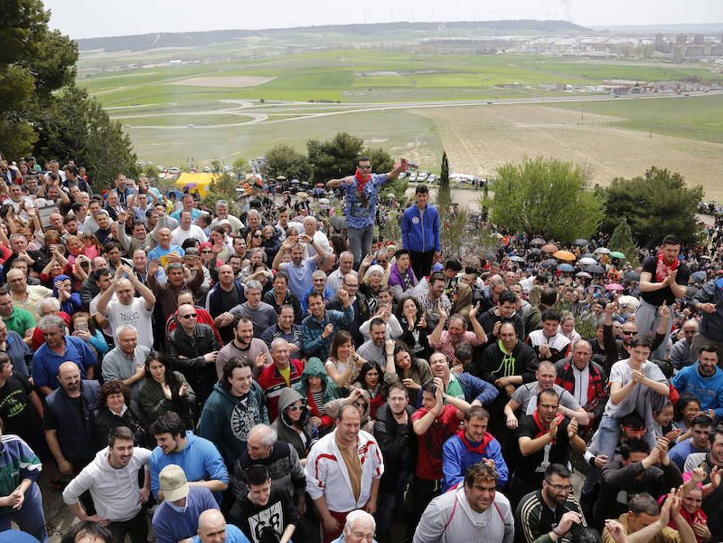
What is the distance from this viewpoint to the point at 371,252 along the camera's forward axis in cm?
1035

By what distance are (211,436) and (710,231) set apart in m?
52.2

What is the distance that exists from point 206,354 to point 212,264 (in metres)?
2.47

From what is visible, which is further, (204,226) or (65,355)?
(204,226)

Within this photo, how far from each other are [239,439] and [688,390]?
16.3 feet

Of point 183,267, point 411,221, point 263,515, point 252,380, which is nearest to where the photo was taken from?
point 263,515

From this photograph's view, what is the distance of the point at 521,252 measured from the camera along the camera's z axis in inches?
1445

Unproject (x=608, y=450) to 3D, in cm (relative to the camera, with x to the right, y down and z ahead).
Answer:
(251, 181, 541)

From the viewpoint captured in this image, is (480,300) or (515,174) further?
(515,174)

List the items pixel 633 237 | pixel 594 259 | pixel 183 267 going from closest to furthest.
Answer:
pixel 183 267
pixel 594 259
pixel 633 237

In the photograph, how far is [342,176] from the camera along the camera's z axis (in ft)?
181

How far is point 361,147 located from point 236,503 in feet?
184

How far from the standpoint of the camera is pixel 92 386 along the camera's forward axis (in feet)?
17.3

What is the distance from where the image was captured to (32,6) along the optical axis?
23320 mm

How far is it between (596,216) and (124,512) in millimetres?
47635

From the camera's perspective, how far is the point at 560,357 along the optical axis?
6.50 metres

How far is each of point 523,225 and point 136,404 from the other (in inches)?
1799

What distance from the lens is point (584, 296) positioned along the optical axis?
20.6 m

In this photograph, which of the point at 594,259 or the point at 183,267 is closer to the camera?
the point at 183,267

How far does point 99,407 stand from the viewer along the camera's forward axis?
16.7 feet

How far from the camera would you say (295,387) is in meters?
5.74

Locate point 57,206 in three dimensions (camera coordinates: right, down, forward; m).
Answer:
(-6.07, -1.29, 10.64)

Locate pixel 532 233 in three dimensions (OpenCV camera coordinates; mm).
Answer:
(15146, -3400, 47149)
